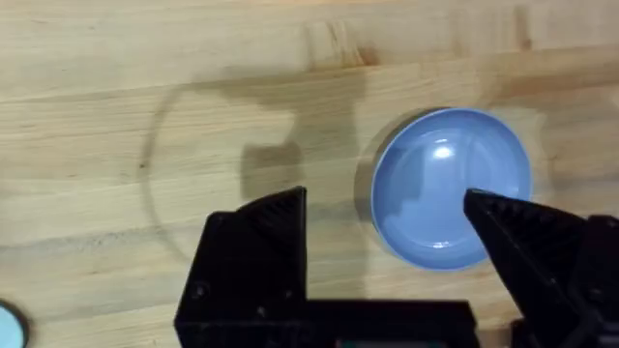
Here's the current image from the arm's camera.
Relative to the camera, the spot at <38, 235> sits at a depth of 0.36 m.
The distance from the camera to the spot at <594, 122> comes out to 0.39 m.
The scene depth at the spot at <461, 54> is 0.37 m.
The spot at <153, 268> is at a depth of 0.38 m.
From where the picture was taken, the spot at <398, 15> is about 0.36 m away.
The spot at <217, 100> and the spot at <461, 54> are 0.26 m apart.
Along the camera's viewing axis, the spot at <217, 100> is 0.35 m out.
